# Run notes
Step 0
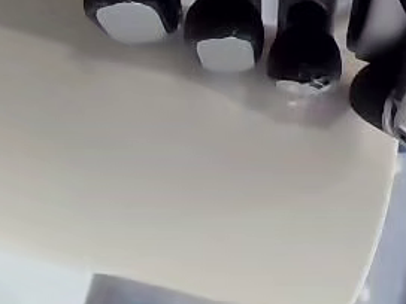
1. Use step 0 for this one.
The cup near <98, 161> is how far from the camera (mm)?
It's about 133 millimeters away.
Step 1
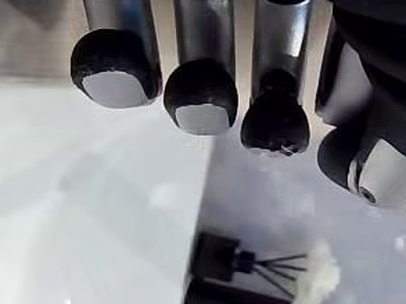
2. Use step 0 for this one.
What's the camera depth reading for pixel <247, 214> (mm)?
I'd estimate 128 millimeters.
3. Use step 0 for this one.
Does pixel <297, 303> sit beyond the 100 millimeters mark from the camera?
Yes
